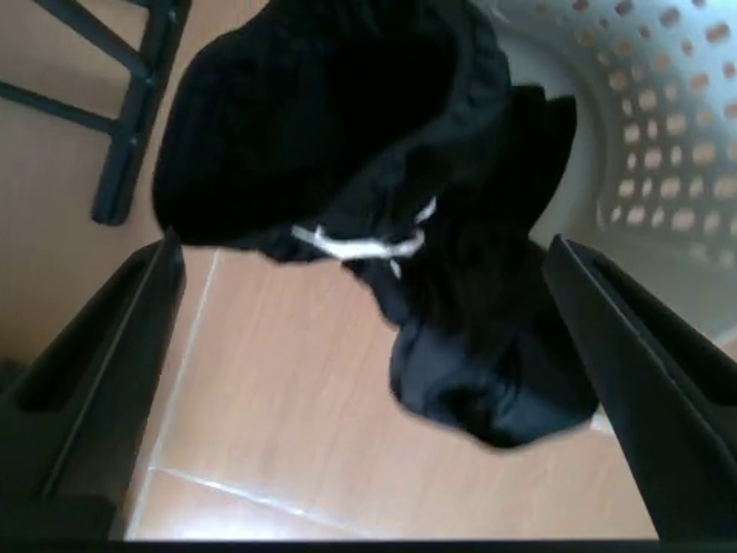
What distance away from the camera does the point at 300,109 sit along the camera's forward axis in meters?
0.324

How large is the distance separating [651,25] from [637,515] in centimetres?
64.3

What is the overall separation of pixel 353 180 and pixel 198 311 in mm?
462

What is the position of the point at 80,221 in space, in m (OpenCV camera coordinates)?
(-0.388, -0.074, 0.641)

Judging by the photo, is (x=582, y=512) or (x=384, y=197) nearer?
(x=384, y=197)

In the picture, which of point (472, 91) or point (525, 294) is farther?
point (525, 294)

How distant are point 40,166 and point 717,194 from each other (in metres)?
0.773

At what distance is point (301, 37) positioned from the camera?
11.75 inches

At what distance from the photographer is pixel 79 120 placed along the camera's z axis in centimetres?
61.0

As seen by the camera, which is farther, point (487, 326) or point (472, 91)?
point (487, 326)

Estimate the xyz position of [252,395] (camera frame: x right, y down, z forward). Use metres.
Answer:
(-0.162, 0.165, 0.683)

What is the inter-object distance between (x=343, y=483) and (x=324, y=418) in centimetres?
9.9

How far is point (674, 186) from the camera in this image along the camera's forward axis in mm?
530

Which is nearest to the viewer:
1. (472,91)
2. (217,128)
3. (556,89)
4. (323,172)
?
(472,91)

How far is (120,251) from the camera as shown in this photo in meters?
0.649

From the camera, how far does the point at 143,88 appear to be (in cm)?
59.6

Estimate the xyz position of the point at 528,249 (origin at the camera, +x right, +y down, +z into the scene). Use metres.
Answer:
(0.148, -0.025, 0.478)

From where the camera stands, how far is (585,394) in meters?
0.351

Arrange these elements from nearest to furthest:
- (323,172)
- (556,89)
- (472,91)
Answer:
(472,91), (323,172), (556,89)

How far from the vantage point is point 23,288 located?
64.7cm

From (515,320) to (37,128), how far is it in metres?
0.642

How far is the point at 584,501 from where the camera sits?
731mm

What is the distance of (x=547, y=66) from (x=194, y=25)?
0.446 metres
